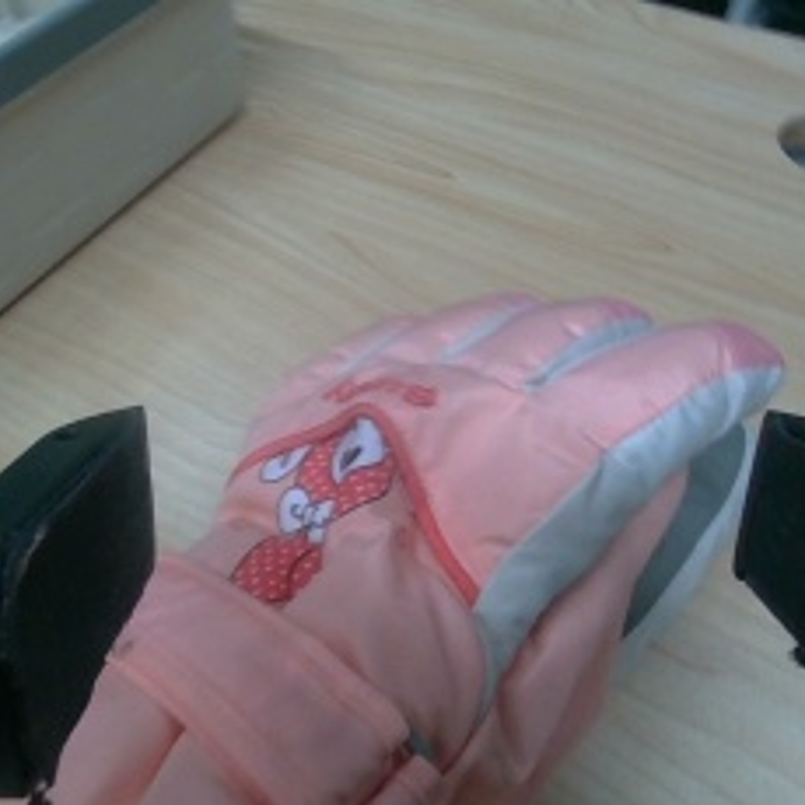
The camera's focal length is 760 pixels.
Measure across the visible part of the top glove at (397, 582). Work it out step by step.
True size ≈ 9.4 cm
Endpoints: (234, 470), (592, 716)
Size in the image = sqrt((592 - 234)^2 + (716 - 470)^2) = 434 px
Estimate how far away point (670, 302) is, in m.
0.287
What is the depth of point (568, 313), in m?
0.183
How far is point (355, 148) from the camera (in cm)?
34.9
